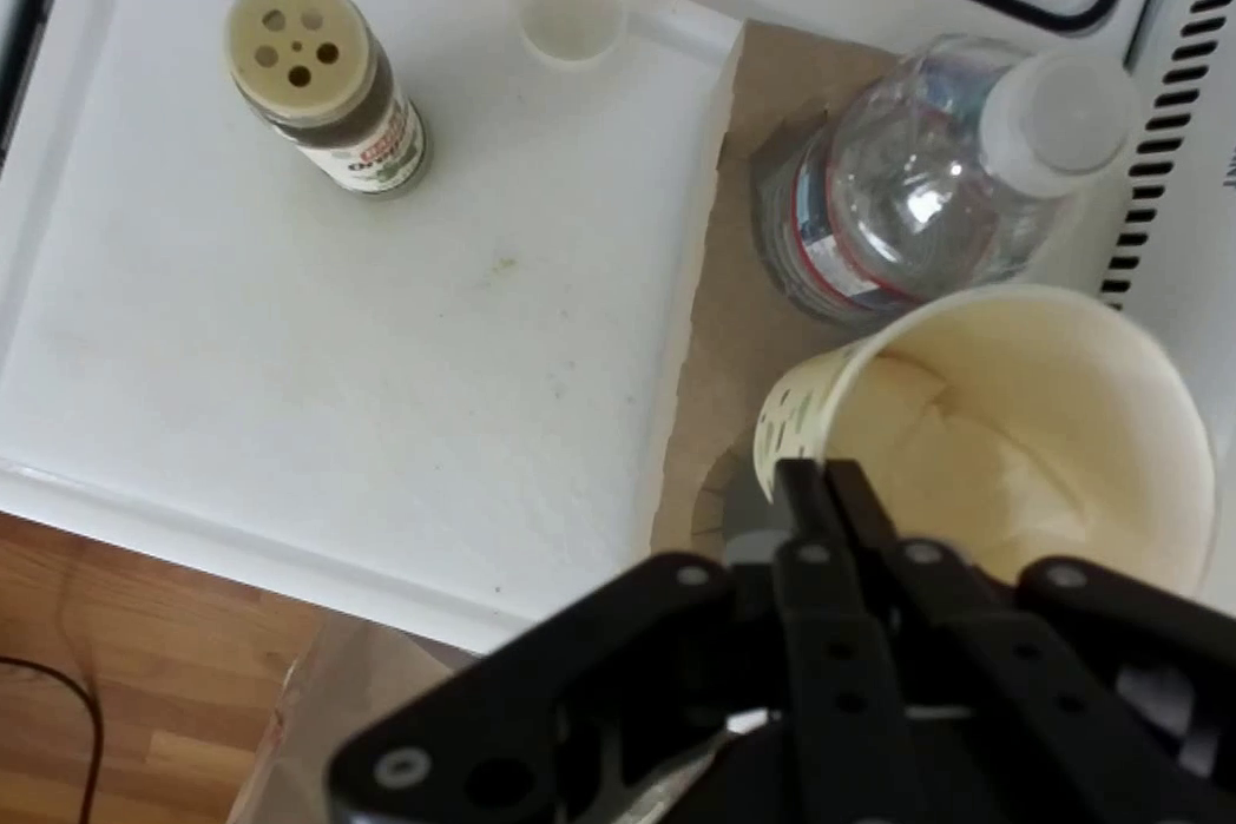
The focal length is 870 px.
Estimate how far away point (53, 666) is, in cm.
123.0
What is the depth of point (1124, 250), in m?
0.37
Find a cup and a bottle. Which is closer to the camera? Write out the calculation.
Cup: pixel (585, 37), depth ~ 34.3 cm
Bottle: pixel (911, 208), depth ~ 20.9 cm
Depths: 20.9 < 34.3
Closer to the camera: bottle
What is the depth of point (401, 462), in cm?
35.8
